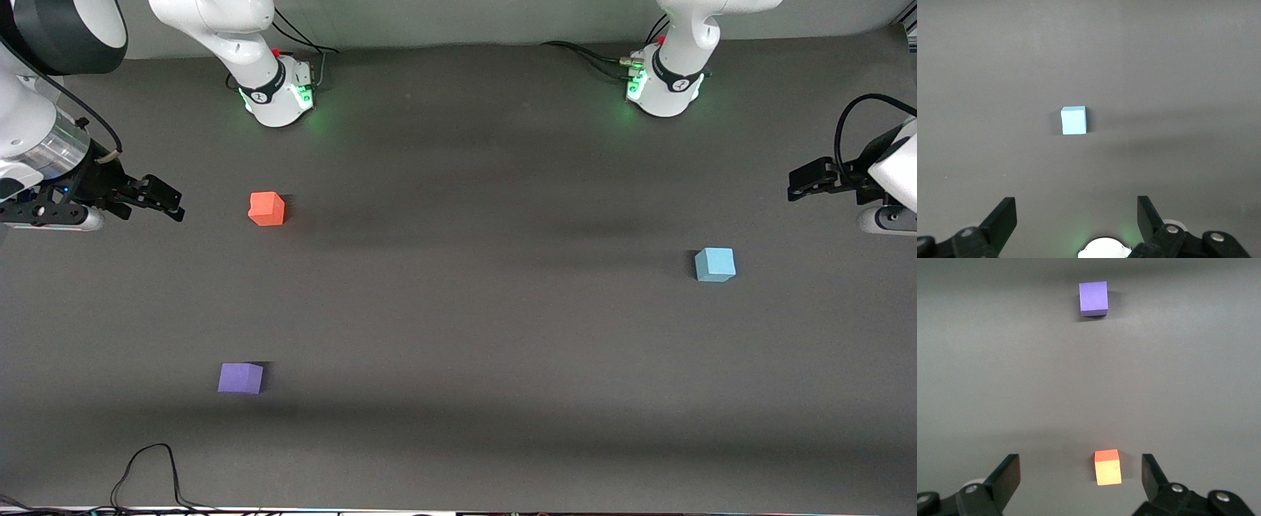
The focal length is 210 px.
1. Range to pixel (x=1126, y=354)?
That's 20.8 in.
2. From the camera's point of view, is the orange block at (x=1108, y=468) more than 37 in away?
Nope.
3. how far away is pixel (x=1200, y=396) from the camera in this shot
21.1 in from the camera.
4. Under 9 in from the camera, pixel (x=921, y=374)?
Nope.
5. What's the distance from my viewpoint to pixel (x=1070, y=456)?
Depth: 22.3 in.
